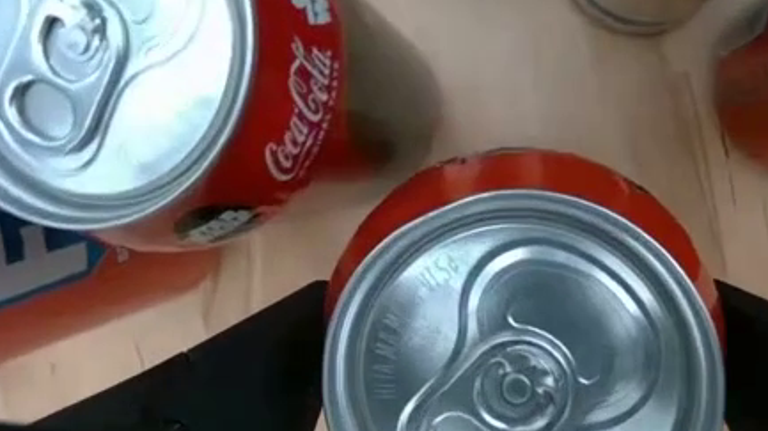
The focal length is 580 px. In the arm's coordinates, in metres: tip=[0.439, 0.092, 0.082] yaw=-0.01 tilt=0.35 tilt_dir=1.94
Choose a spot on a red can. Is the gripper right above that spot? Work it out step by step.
Red can: pixel (522, 357)
Where the gripper would land: (522, 299)
Offset right in the picture ≈ 0.002 m
Offset up in the picture ≈ -0.002 m
Picture right, in the arm's axes = (cos(yaw), sin(yaw)) = (cos(-0.01), sin(-0.01)) = (1.000, -0.010)
Picture up, in the arm's axes = (-sin(yaw), cos(yaw)) = (0.010, 1.000)
Move = offset right × picture right + offset up × picture up = 0.002 × (1.000, -0.010) + (-0.002) × (0.010, 1.000) = (0.002, -0.002) m
New position = tip + move = (0.439, 0.092) + (0.002, -0.002) = (0.441, 0.090) m
Length of the move = √(0.002² + (-0.002)²) = 0.003 m
Lined up (within 0.02 m)? 0.003 < 0.02, so yes
